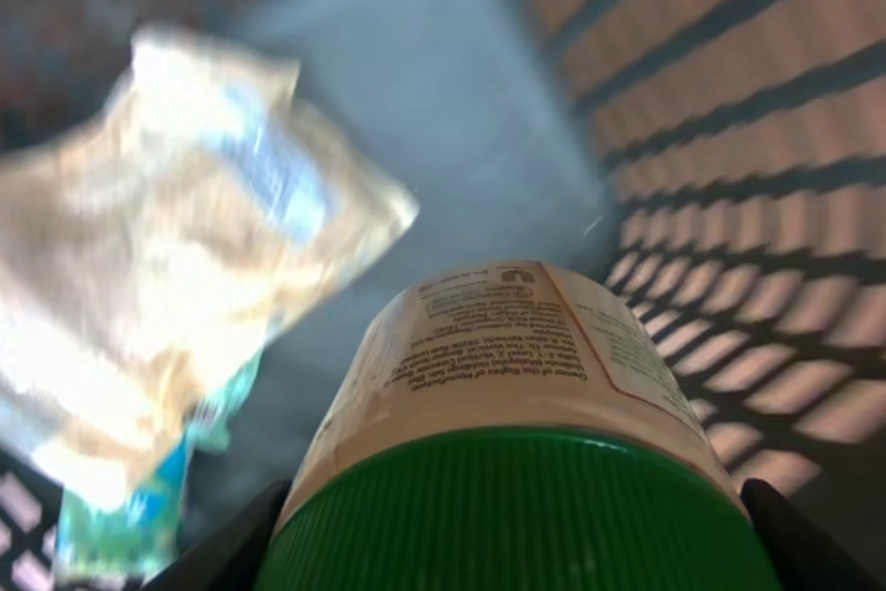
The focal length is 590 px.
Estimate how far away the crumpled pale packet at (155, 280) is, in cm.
26.5
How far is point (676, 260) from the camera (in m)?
0.303
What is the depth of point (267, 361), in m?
0.336
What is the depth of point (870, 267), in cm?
20.3
